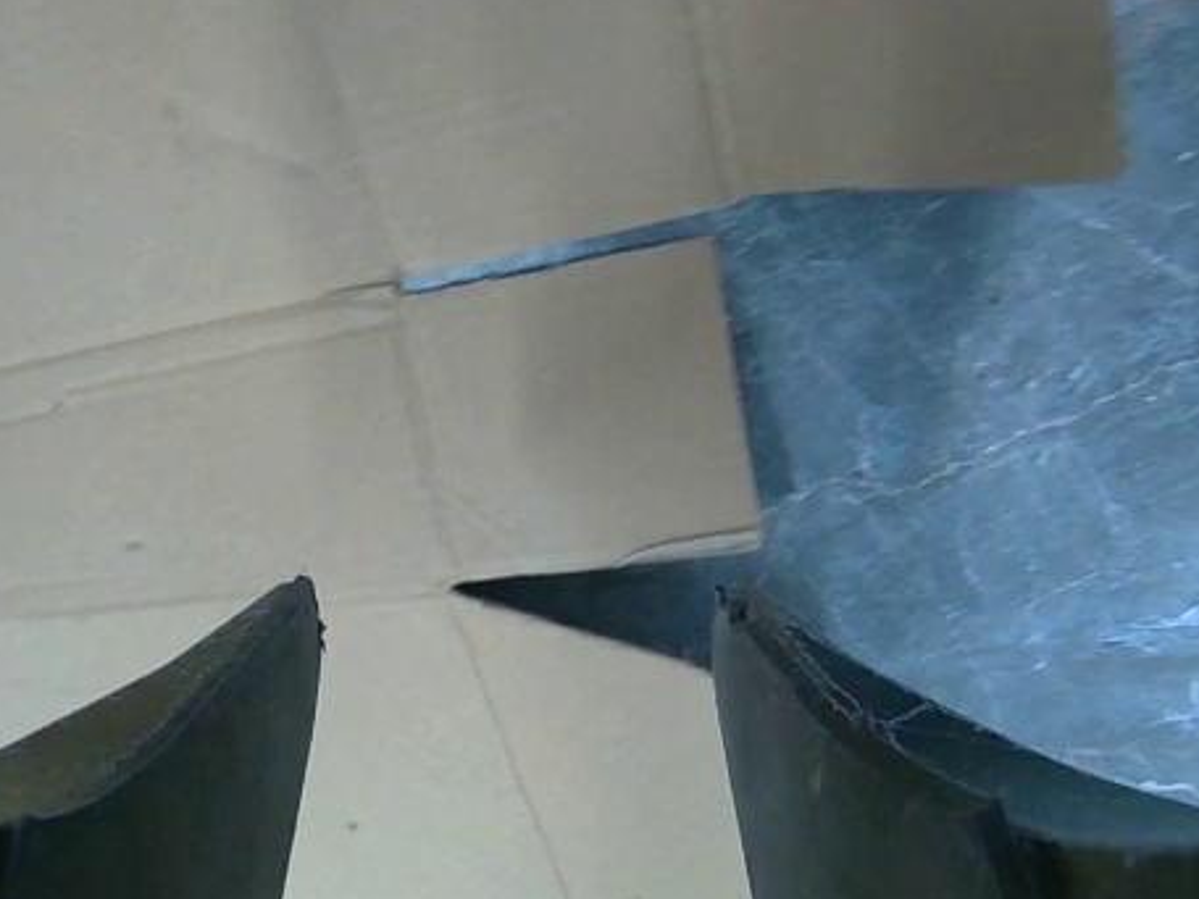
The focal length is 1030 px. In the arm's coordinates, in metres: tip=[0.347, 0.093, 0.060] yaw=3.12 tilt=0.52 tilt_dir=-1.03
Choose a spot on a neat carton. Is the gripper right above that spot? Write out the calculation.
Neat carton: pixel (72, 159)
Going straight down, the gripper lands at: (593, 467)
Offset right in the picture: about -0.103 m
Offset up in the picture: about 0.052 m
Picture right, in the arm's axes = (cos(yaw), sin(yaw)) = (cos(3.12), sin(3.12)) = (-1.000, 0.022)
Picture up, in the arm's axes = (-sin(yaw), cos(yaw)) = (-0.022, -1.000)
Move = offset right * picture right + offset up * picture up = -0.103 * (-1.000, 0.022) + 0.052 * (-0.022, -1.000) = (0.102, -0.054) m
New position = tip + move = (0.347, 0.093) + (0.102, -0.054) = (0.449, 0.039) m
Distance to move = sqrt(0.102^2 + (-0.054)^2) = 0.115 m
Lined up (within 0.02 m)? 0.115 >= 0.02, so no
